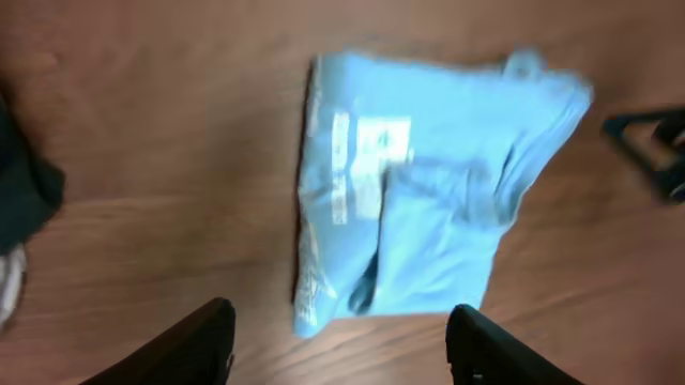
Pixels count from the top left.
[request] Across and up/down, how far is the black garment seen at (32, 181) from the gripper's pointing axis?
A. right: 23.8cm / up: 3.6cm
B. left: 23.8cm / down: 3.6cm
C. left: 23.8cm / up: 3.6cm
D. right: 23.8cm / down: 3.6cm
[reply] B
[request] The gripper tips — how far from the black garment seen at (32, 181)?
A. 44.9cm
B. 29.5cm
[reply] B
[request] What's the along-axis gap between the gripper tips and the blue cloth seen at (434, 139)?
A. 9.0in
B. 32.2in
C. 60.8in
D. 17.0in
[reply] A
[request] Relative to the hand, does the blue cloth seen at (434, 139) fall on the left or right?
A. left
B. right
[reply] B
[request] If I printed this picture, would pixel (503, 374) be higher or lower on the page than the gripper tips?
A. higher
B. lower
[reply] B
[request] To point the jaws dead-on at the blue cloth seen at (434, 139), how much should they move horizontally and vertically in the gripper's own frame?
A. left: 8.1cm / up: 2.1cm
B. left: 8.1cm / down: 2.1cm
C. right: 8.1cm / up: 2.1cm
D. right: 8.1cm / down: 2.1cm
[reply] D
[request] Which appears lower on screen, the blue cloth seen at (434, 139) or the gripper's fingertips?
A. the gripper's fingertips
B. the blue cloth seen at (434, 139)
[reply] A
